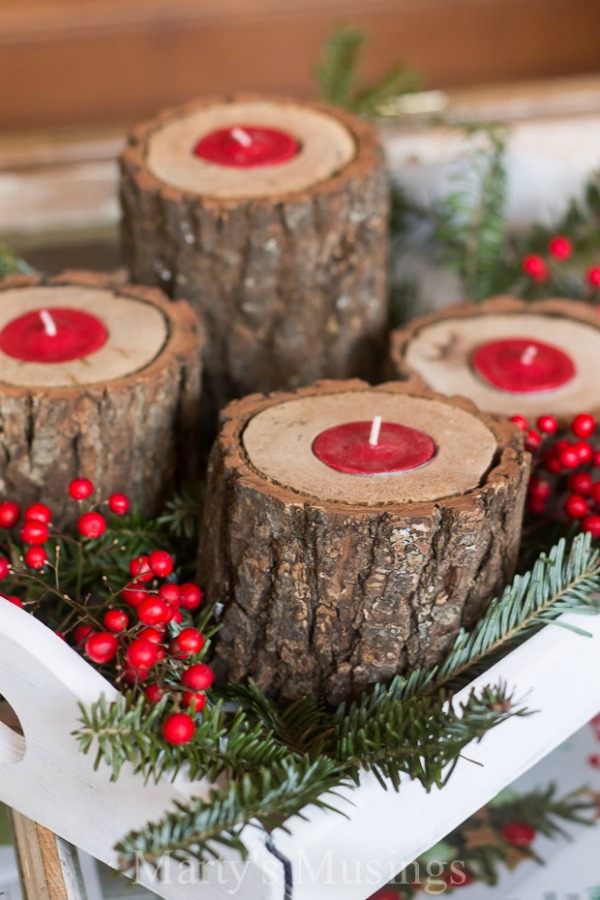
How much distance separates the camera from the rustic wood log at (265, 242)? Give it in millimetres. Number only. 647
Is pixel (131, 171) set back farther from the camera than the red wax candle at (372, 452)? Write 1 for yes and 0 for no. 1
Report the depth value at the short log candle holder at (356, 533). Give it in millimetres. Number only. 518
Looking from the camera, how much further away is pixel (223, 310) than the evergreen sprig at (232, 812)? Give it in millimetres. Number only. 191
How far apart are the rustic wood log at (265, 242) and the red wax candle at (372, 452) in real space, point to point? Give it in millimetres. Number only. 133
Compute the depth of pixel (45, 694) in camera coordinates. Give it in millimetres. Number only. 506
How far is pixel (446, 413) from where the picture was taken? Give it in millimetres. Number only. 572
